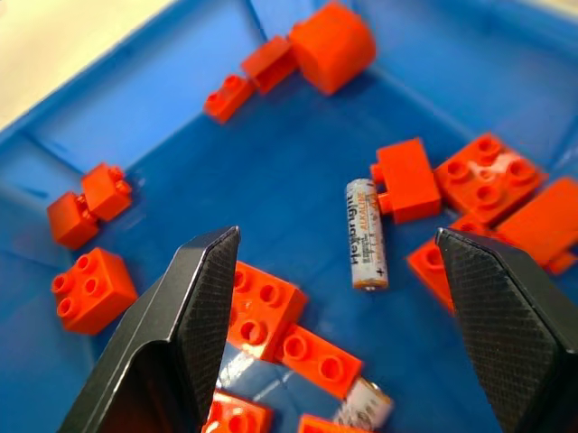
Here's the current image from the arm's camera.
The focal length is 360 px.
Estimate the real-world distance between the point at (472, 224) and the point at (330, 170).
2.8 inches
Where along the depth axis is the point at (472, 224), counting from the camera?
5.4 inches
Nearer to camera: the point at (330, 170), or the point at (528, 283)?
The point at (528, 283)
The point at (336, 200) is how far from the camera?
6.8 inches
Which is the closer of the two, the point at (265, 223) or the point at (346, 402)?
The point at (346, 402)
